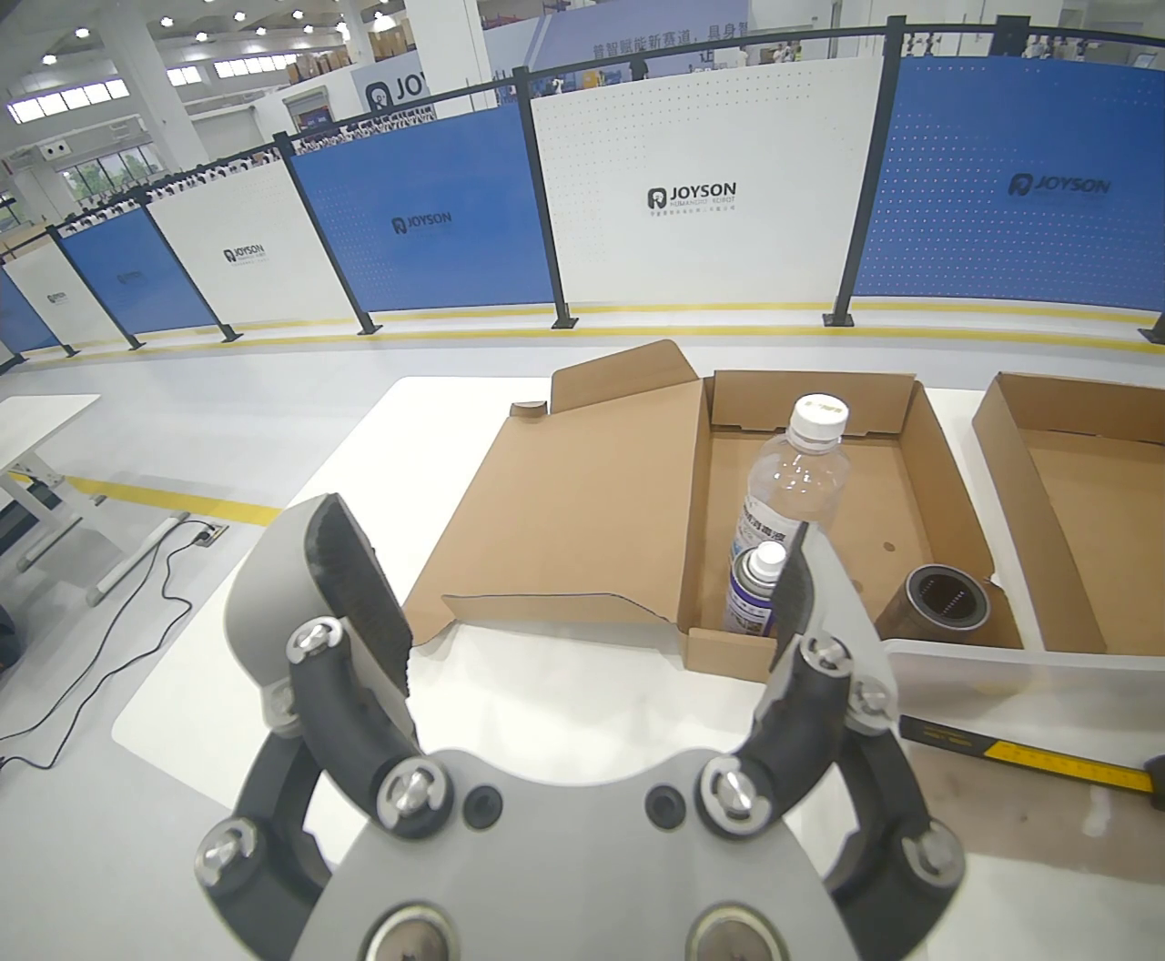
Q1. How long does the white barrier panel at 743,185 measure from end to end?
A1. close to 140.8 centimetres

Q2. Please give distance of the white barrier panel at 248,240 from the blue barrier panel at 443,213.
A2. My estimate is 155.4 centimetres.

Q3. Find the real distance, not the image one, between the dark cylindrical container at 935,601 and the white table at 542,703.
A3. About 29.6 centimetres apart.

